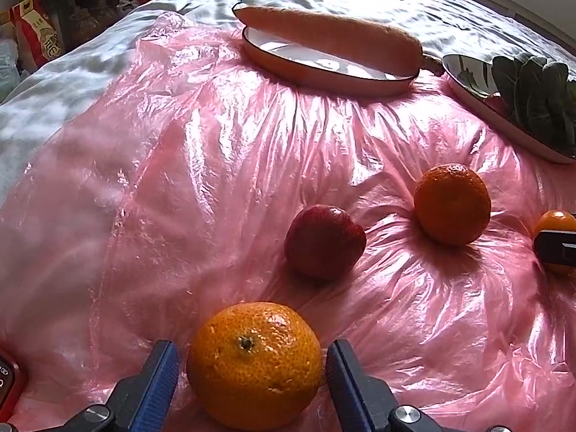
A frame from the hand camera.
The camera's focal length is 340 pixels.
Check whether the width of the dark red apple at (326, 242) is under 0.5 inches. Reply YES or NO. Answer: NO.
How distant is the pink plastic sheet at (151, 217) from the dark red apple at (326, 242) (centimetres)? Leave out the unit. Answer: 7.5
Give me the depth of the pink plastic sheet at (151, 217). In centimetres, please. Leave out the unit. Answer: 14.3
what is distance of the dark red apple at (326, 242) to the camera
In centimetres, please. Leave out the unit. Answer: 13.4
